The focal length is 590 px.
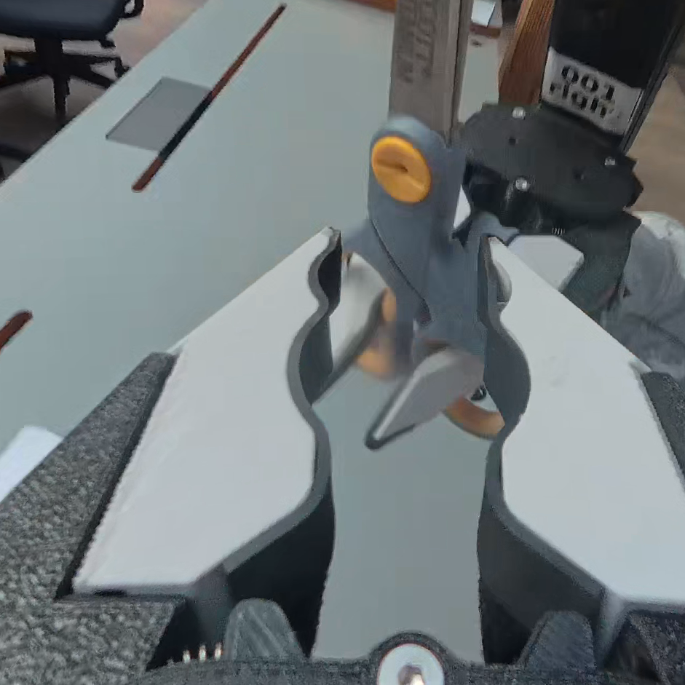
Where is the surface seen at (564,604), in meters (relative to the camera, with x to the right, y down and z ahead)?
(0.026, 0.029, 0.066)

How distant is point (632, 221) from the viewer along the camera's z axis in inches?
8.35

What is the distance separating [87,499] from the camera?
7.7 cm

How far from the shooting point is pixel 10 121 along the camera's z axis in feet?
7.27

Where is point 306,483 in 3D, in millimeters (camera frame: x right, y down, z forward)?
(-4, 17, 77)

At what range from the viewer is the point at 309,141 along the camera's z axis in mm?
1090

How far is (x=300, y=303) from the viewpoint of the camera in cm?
11.0

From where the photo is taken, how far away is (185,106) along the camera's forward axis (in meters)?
1.12

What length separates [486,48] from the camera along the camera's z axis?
60.85 inches

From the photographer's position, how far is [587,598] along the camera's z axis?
2.48 inches

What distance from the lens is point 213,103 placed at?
44.69 inches

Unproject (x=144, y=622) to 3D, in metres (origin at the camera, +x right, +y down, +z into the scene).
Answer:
(-0.019, 0.028, 0.065)
